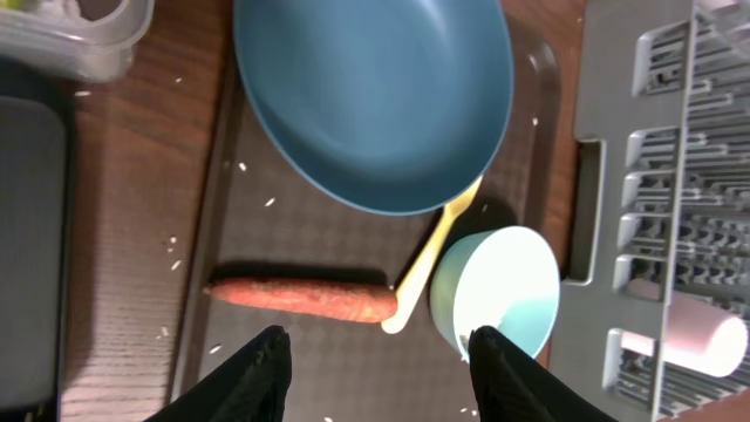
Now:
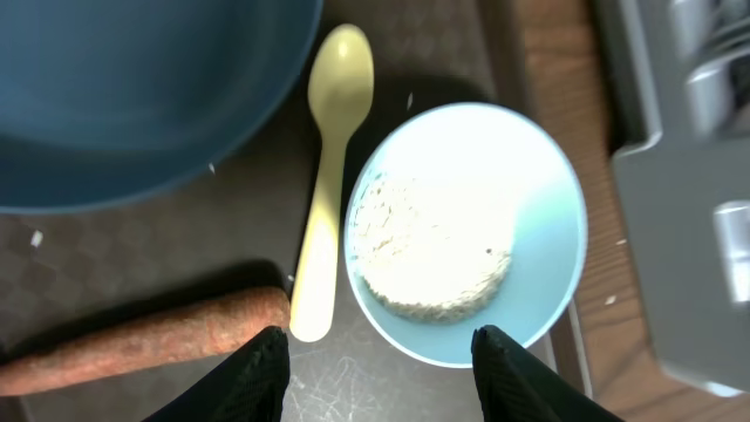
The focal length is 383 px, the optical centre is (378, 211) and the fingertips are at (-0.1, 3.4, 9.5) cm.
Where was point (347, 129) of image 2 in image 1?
[456, 214]
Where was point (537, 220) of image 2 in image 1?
[518, 316]
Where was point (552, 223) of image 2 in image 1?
[527, 321]
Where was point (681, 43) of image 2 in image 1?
[618, 239]
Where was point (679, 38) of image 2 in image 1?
[618, 236]
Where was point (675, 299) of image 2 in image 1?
[571, 380]
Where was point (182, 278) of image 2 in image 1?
[346, 265]
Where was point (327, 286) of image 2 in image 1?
[413, 302]
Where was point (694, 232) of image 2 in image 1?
[593, 341]
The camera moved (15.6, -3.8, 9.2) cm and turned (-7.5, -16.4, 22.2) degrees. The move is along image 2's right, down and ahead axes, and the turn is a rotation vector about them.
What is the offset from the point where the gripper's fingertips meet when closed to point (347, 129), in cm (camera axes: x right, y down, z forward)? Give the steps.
In image 1: (456, 214)
Lens distortion: small
Corrected for the turn = (456, 214) rotated by (7.5, 16.4, -22.2) degrees = (564, 106)
Parallax in x = 564 - 347 = 217 px
Pixels from centre = 564 - 378 = 186 px
Depth = (focal length * move right - pixels from centre * move ahead) / parallax = (383 * 15.6 - 186 * 9.2) / 217 = (5974.8 - 1711.2) / 217 = 4263.6 / 217 = 19.6 cm
Right of the camera = (x - centre x) * depth / focal length = (347 - 378) * 19.6 / 383 = -1.6 cm
Down from the camera = (y - centre y) * depth / focal length = (129 - 211) * 19.6 / 383 = -4.2 cm
Offset = (right, down, depth) - fingertips = (-1.6, -4.2, 19.6) - (-0.1, 3.4, 9.5) = (-1.5, -7.6, 10.1) cm
Would the fingertips close on that exact spot? no
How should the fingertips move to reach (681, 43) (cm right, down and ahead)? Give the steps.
In image 1: (618, 239)
Lens distortion: small
Corrected for the turn = (618, 239) rotated by (7.5, 16.4, -22.2) degrees = (793, 45)
Parallax in x = 793 - 681 = 112 px
Pixels from centre = 793 - 378 = 415 px
Depth = (focal length * move right - pixels from centre * move ahead) / parallax = (383 * 15.6 - 415 * 9.2) / 112 = (5974.8 - 3818) / 112 = 2156.8 / 112 = 19.3 cm
Right of the camera: about 15.6 cm
Down from the camera: about -8.5 cm
Offset = (right, down, depth) - fingertips = (15.6, -8.5, 19.3) - (-0.1, 3.4, 9.5) = (15.7, -11.9, 9.8) cm
Would the fingertips close on that exact spot? no
